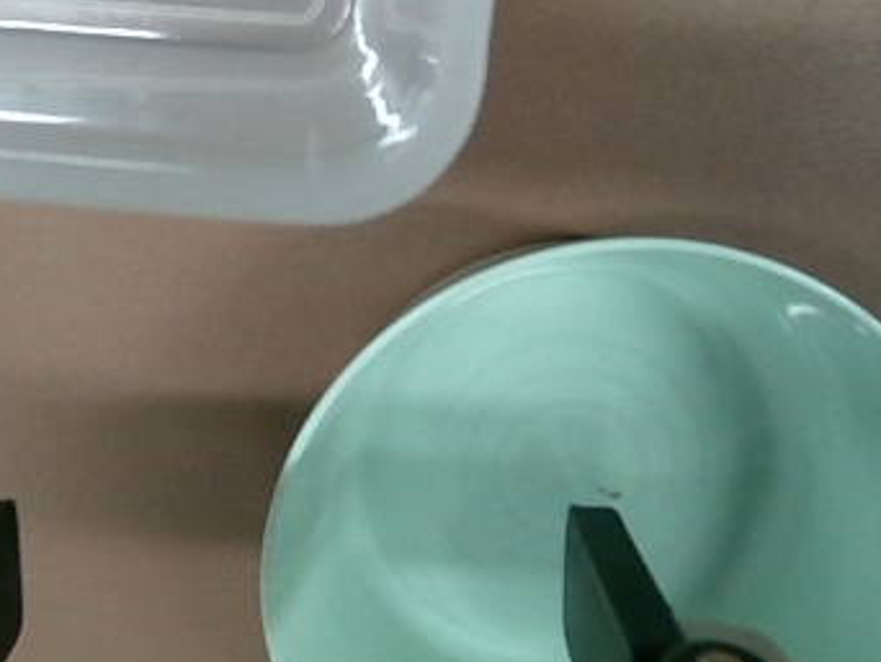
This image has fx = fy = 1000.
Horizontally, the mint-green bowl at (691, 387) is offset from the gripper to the right.
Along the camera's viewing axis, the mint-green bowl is 198 millimeters out.
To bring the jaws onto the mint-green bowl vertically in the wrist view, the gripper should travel 21 millimeters up.
